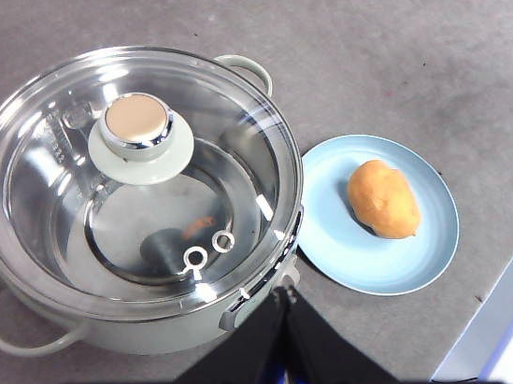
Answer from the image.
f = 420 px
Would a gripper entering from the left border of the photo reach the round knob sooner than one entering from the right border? Yes.
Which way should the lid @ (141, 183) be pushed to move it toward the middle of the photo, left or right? Right.
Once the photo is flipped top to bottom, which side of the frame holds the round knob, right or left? Left.
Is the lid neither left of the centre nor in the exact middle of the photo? No.
